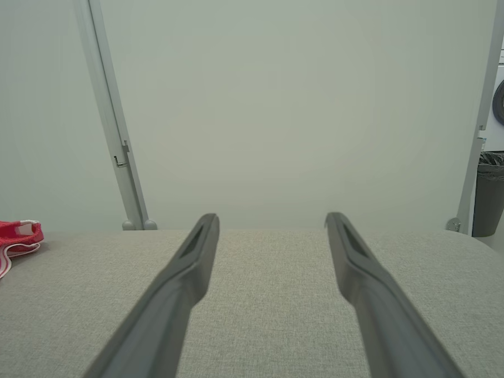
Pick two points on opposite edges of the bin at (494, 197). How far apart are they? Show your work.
True span ~ 35.2 cm
Edges: (488, 236), (502, 154)
Span in the image = sqrt((502 - 488)**2 + (236 - 154)**2) = 83 px
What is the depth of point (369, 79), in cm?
66.0
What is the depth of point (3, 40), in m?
0.688
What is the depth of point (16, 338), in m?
0.273
